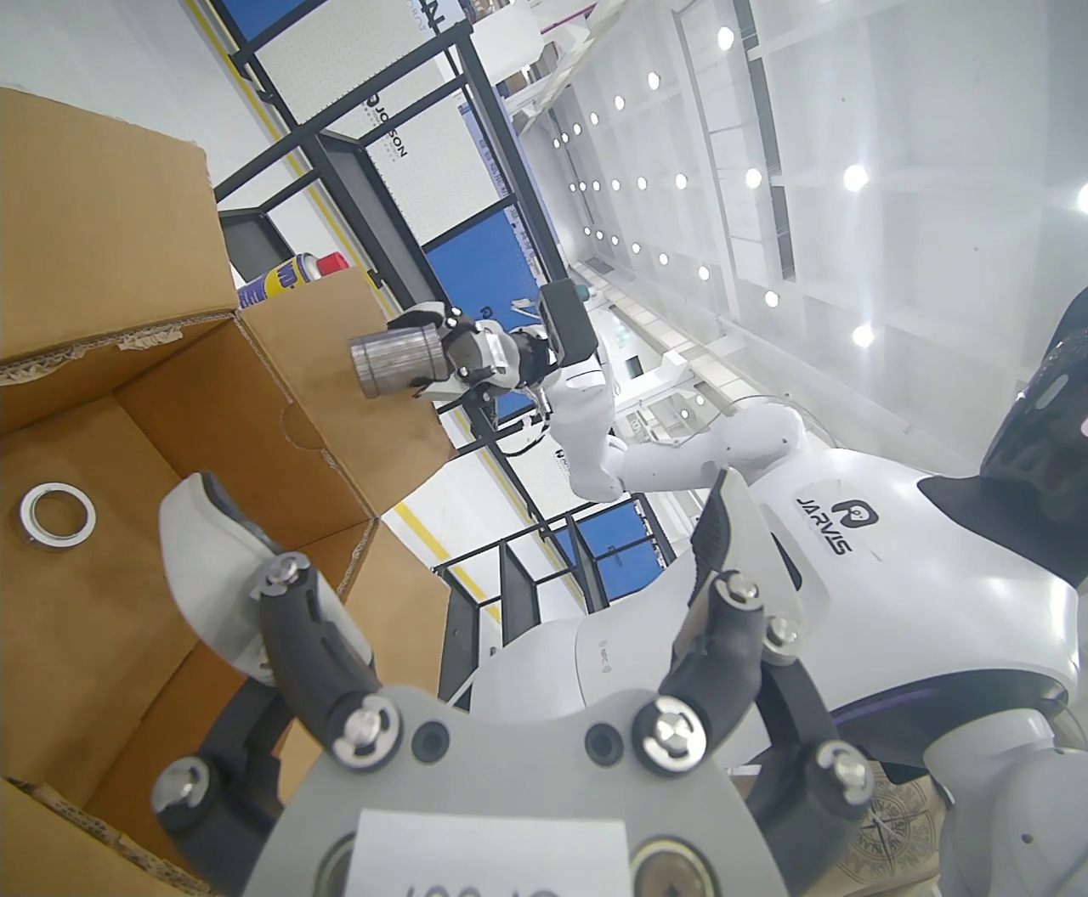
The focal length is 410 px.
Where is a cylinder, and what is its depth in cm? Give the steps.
Location: (398, 359)
Endpoints: (356, 369), (442, 350)
Size in the image = sqrt((442 - 356)^2 + (369 - 350)^2) = 88 px
Physical size: about 7.9 cm
Depth = focal length * physical size / size in the image = 410 * 7.9 / 88 = 36.8 cm
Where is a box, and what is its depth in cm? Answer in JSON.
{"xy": [228, 406], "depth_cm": 36.5}
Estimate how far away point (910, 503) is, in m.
0.346
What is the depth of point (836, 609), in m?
0.320
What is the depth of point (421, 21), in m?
2.105
